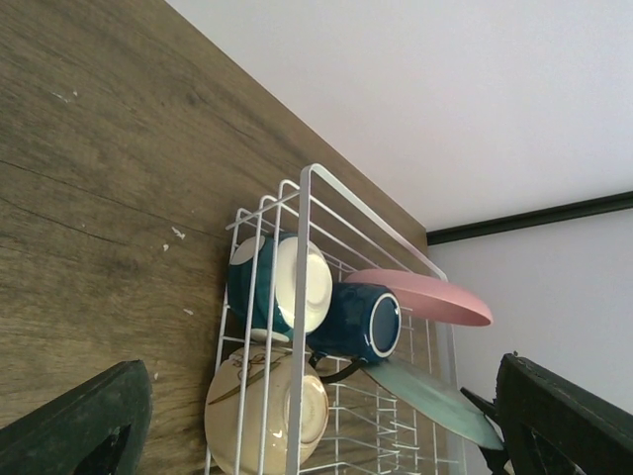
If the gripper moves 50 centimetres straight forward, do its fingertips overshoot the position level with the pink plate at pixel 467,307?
yes

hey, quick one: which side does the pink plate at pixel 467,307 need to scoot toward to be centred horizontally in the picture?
left

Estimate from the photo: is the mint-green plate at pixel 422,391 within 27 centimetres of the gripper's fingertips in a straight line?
no

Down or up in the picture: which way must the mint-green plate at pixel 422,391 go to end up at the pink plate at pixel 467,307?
up

